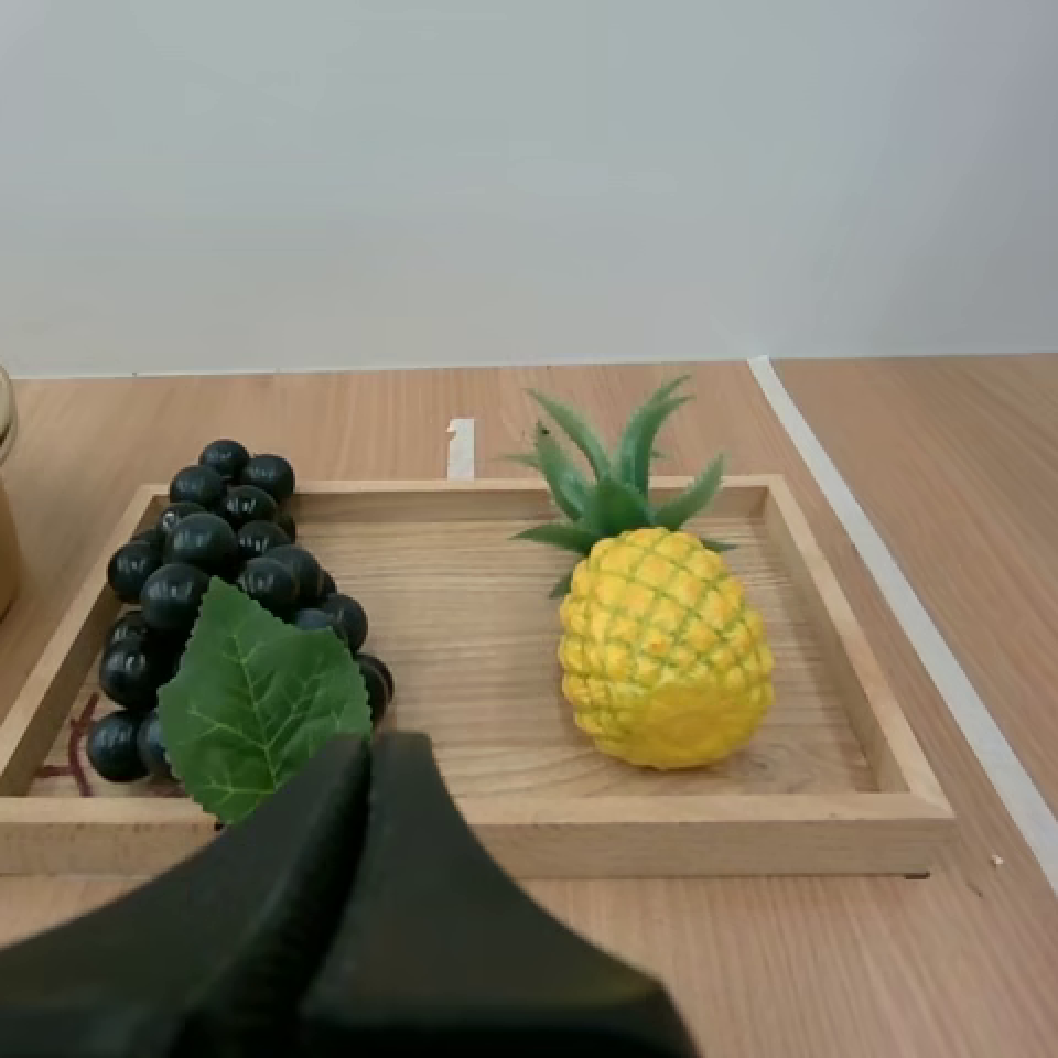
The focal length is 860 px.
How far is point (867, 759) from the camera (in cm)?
24.8
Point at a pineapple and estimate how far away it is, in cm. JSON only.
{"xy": [666, 655], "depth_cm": 21.5}
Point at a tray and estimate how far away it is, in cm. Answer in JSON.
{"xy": [832, 792], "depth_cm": 24.0}
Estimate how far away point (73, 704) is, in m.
0.275
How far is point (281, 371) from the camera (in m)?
0.486
